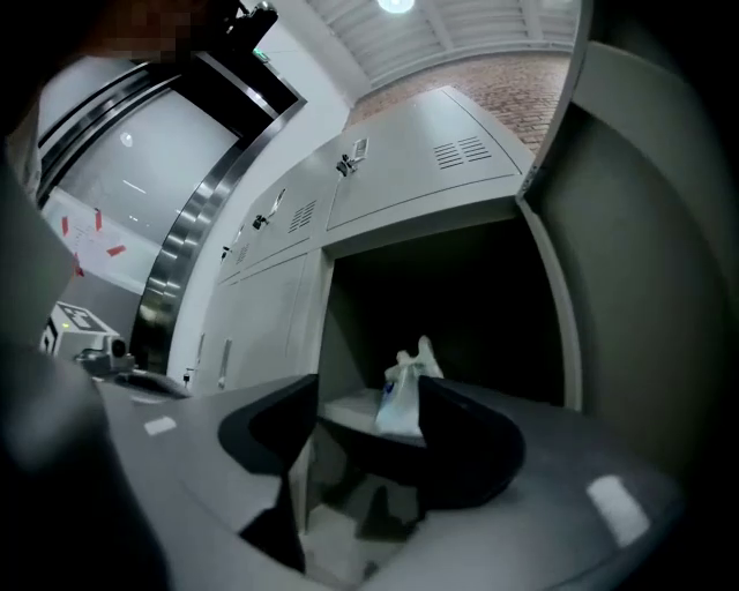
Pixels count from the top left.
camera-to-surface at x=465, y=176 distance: 16.3 cm.
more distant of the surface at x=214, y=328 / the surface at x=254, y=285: The surface at x=214, y=328.
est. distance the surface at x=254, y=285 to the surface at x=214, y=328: 25.0 cm.
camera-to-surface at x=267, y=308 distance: 26.5 cm.
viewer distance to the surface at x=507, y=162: 14.0 cm.
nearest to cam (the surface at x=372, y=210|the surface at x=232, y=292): The surface at x=372, y=210.
